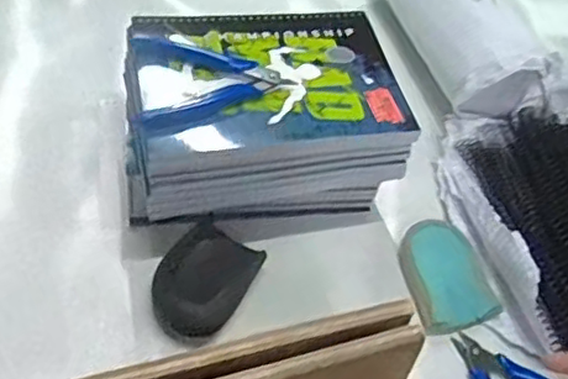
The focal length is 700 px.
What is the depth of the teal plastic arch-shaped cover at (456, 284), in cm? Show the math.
Edges: (421, 220), (465, 329)
Actual size ~ 9.4 cm
Size in the image = sqrt((465 - 421)**2 + (329 - 220)**2) = 118 px
Depth = focal length * actual size / size in the image = 700 * 9.4 / 118 = 55.8 cm
